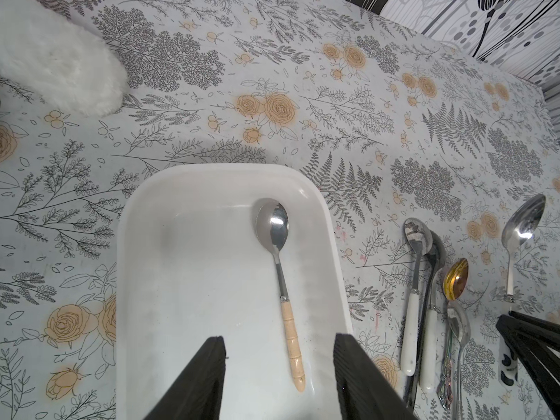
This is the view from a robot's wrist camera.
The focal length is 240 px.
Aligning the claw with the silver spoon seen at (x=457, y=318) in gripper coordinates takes 22.7 centimeters to the right and 15.8 centimeters down.
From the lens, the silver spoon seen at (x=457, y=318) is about 29.6 centimeters away.
